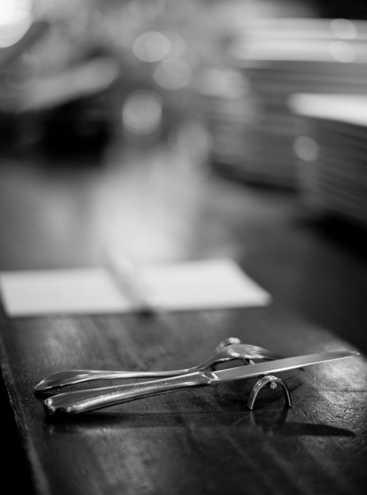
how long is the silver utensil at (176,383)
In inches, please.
6.0 in

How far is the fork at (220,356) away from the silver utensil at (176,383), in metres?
0.037 m

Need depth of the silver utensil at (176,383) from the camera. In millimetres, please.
489 mm

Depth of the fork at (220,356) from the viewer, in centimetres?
51.7 cm

